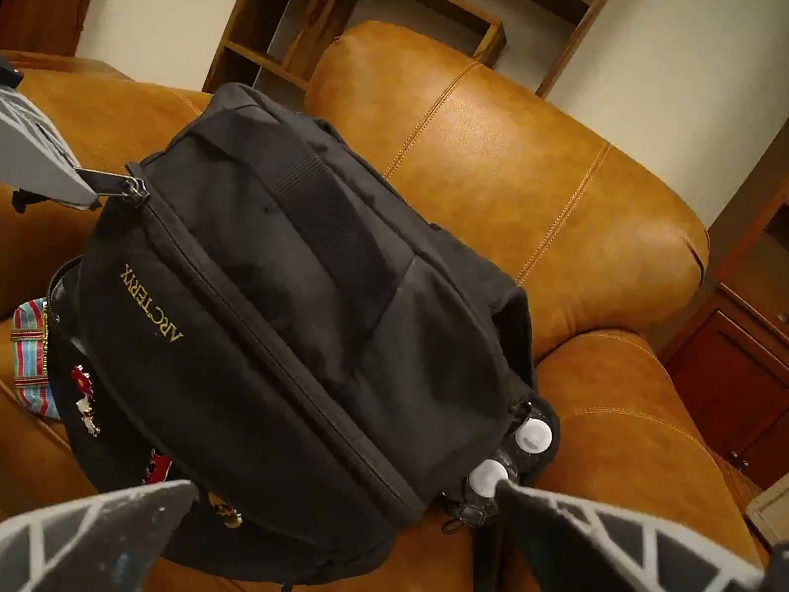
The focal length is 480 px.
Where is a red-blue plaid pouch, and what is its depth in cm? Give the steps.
Position in the image: (29, 332)
Endpoints: (24, 303), (38, 415)
Size in pixels = sqrt((38 - 24)^2 + (415 - 303)^2) = 113 px
Real size ≈ 9.2 cm
Distance = focal length * real size / size in pixels = 480 * 9.2 / 113 = 39.1 cm
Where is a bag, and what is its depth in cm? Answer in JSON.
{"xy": [267, 335], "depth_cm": 20.4}
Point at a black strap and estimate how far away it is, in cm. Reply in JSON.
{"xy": [271, 151], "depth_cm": 21.5}
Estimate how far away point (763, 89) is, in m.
1.315
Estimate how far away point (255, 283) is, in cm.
20.6
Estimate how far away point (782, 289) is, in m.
1.481
